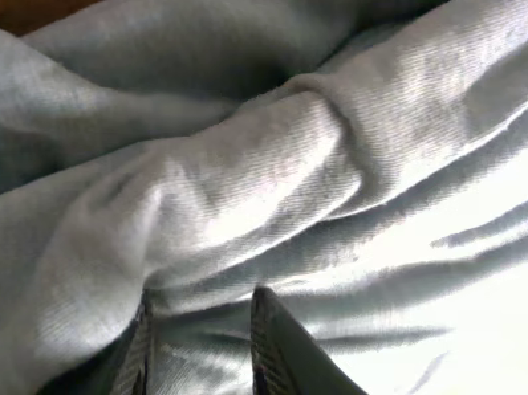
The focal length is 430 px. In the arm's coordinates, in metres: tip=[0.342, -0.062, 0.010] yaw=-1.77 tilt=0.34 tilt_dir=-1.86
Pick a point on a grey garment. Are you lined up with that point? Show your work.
Grey garment: at (316, 123)
Spot straight below the gripper: (190, 287)
Gap right in the picture ≈ 0.028 m
Gap up in the picture ≈ 0.038 m
Picture right, in the arm's axes = (cos(yaw), sin(yaw)) = (cos(-1.77), sin(-1.77)) = (-0.198, -0.980)
Picture up, in the arm's axes = (-sin(yaw), cos(yaw)) = (0.980, -0.198)
Move = gap right × picture right + gap up × picture up = 0.028 × (-0.198, -0.980) + 0.038 × (0.980, -0.198) = (0.032, -0.035) m
Target = tip + move = (0.342, -0.062) + (0.032, -0.035) = (0.374, -0.097) m
Distance to move = √(0.032² + (-0.035)²) = 0.047 m
Lined up (within 0.02 m)? 0.047 ≥ 0.02, so no
